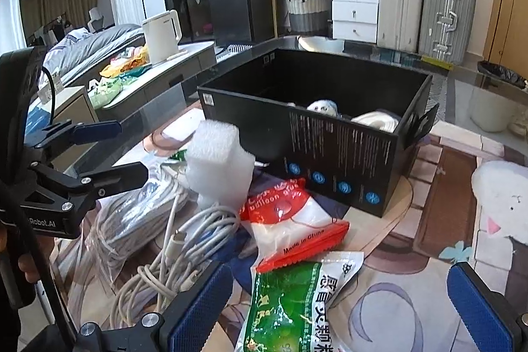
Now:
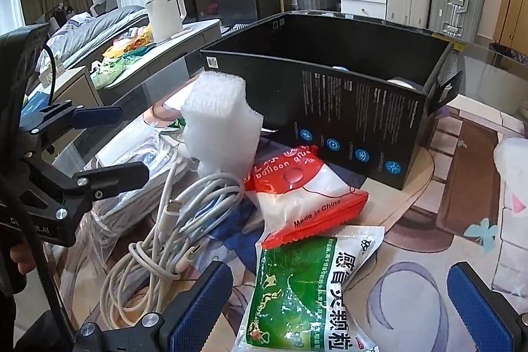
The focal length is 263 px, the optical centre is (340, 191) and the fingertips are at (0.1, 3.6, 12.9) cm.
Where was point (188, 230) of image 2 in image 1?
[191, 256]
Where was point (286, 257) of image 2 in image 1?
[277, 279]
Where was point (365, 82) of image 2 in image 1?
[344, 125]
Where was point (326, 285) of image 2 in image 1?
[312, 303]
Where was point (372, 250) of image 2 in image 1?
[353, 273]
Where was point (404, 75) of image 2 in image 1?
[385, 107]
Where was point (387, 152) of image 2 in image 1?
[366, 184]
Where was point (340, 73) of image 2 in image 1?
[322, 116]
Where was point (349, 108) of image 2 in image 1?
[331, 147]
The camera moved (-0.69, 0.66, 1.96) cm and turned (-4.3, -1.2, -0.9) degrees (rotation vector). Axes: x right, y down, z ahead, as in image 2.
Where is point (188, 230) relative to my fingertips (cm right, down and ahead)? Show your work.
Match in image 1: (191, 256)
Lens distortion: too large to triangulate
Estimated depth: about 11.8 cm
Right of the camera: about -7.9 cm
Down from the camera: about 2.0 cm
From the fingertips = (right, down, depth) - fingertips = (-7.9, 2.0, 11.8) - (0.1, 3.6, 12.9) = (-8.0, -1.6, -1.1) cm
Between the fingers? no
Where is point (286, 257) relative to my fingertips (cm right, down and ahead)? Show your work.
Match in image 1: (277, 279)
Lens distortion: small
Without the rotation = (277, 279) rotated by (4.3, 1.2, 0.9) degrees = (283, 256)
Shift in x = 283 - 286 = -3 px, too small to triangulate
Estimated depth: about 13.0 cm
Right of the camera: about -2.8 cm
Down from the camera: about 3.4 cm
From the fingertips = (right, down, depth) - fingertips = (-2.8, 3.4, 13.0) - (0.1, 3.6, 12.9) = (-2.9, -0.2, 0.1) cm
Between the fingers? maybe
